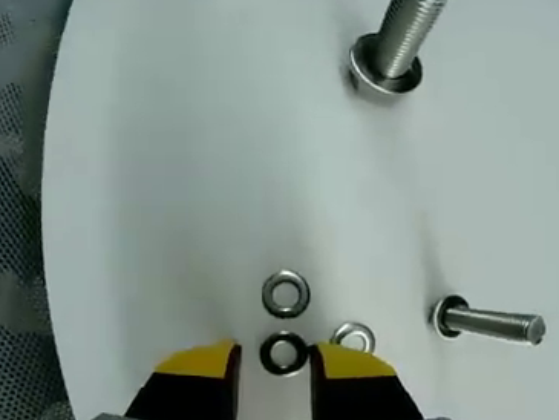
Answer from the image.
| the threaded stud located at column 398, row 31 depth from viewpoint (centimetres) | 11 |
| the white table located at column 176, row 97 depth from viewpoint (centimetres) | 15 |
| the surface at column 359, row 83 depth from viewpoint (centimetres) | 14 |
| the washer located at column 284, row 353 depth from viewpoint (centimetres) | 13 |
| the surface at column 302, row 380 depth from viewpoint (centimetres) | 12 |
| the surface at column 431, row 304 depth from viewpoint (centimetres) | 13 |
